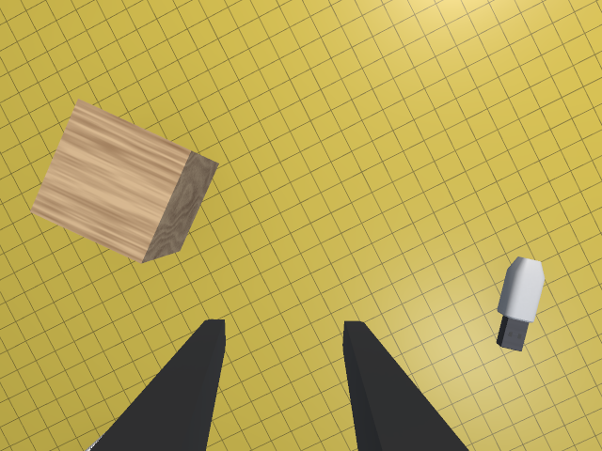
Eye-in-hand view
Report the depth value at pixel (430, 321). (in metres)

0.175

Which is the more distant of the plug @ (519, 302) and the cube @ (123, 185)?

plug

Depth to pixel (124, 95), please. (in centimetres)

17.5

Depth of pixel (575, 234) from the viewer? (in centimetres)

17.1

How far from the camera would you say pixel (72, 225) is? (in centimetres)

13.7

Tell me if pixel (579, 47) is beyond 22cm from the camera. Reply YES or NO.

NO

